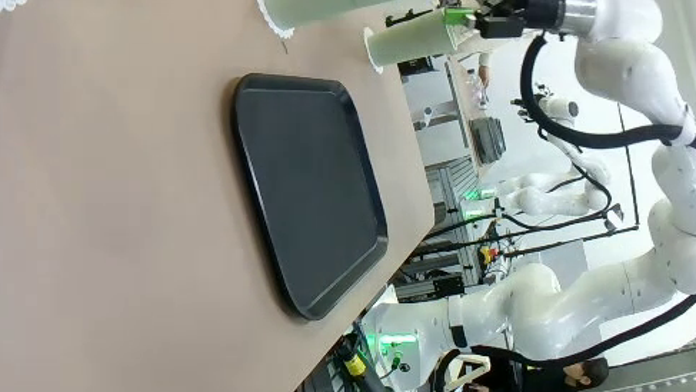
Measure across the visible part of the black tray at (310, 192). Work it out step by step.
Physical size: about 26.8 cm
Edge pixels: (281, 76), (344, 296)
Size in pixels = sqrt((344 - 281)^2 + (296 - 76)^2) = 229 px
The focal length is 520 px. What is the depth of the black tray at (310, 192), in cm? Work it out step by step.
Depth = focal length * physical size / size in pixels = 520 * 26.8 / 229 = 60.9 cm
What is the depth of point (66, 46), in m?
0.269
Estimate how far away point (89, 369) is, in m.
0.258
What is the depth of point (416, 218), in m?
1.071
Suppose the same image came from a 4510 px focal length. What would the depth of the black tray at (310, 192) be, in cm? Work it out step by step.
Depth = focal length * physical size / size in pixels = 4510 * 26.8 / 229 = 527.8 cm
